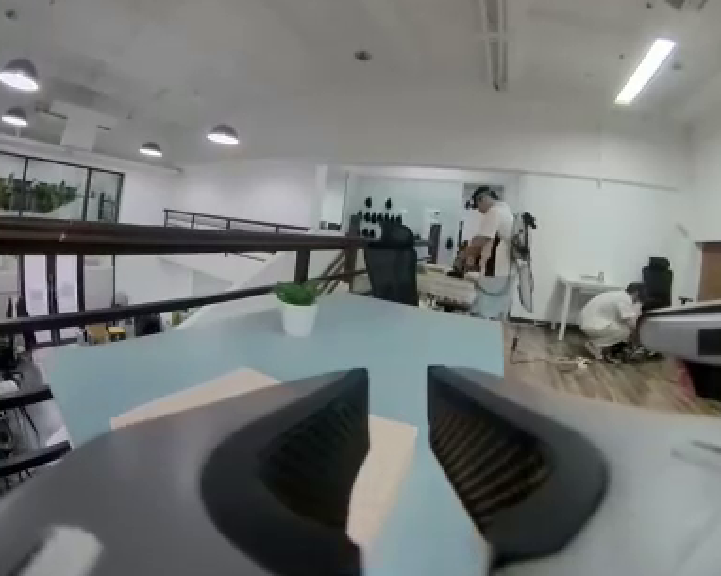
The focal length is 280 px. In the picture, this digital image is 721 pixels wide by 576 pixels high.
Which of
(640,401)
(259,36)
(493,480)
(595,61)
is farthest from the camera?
(259,36)

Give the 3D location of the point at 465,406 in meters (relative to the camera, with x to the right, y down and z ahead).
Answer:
(0.035, 0.043, 0.094)

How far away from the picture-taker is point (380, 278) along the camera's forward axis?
5.703 feet

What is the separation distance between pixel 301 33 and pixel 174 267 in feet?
17.623

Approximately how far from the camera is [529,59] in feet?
7.623

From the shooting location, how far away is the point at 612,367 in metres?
2.241

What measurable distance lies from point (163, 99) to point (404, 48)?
4.336 metres

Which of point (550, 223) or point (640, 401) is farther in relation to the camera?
point (550, 223)

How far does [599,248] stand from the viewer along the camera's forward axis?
305.4cm

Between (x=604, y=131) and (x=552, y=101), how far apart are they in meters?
0.884

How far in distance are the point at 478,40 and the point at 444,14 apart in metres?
0.557

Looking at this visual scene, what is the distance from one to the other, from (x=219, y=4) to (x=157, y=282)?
214.38 inches

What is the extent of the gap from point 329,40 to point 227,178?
11.723 ft

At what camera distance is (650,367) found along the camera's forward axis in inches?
83.24

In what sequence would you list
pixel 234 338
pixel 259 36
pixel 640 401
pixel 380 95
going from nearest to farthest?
pixel 234 338 → pixel 640 401 → pixel 259 36 → pixel 380 95

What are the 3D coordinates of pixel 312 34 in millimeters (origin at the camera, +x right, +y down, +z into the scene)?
(-703, -3007, 2643)

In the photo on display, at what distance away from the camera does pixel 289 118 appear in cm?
431.7

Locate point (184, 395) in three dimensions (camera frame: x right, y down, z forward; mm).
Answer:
(-257, 163, 393)

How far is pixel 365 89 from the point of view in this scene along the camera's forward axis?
149.64 inches

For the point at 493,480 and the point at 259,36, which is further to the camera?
the point at 259,36

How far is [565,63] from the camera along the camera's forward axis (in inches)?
84.86

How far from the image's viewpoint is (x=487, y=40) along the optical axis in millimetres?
2138

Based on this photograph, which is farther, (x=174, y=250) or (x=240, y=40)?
(x=240, y=40)
